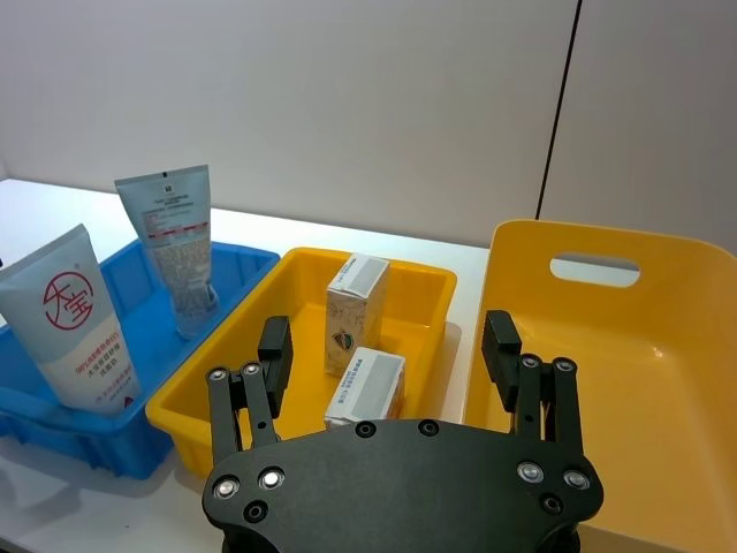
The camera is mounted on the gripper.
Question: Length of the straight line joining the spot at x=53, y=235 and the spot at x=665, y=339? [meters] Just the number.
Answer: 0.771

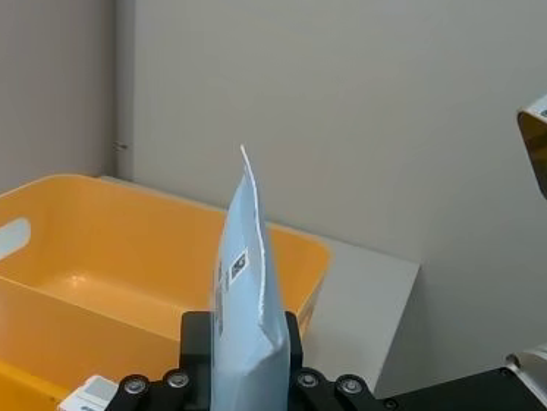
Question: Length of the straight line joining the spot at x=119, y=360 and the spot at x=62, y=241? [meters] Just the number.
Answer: 0.226

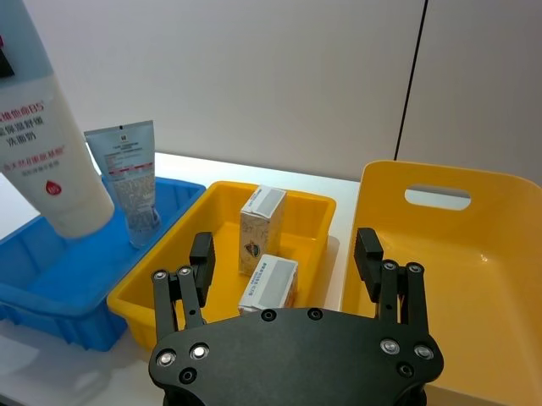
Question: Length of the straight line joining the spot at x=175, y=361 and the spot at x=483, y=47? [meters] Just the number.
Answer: 0.511

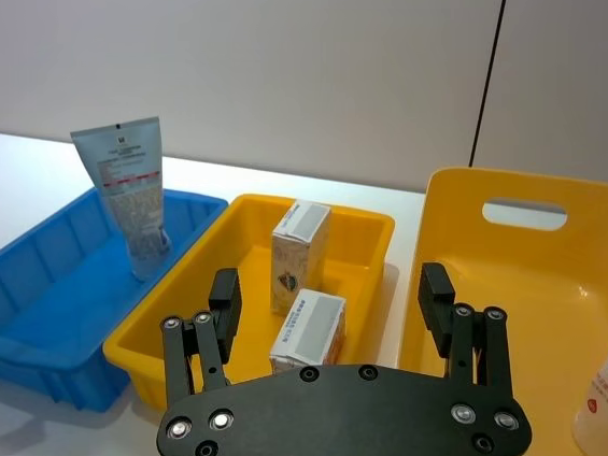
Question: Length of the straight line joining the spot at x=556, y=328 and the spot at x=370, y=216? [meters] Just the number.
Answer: 0.197

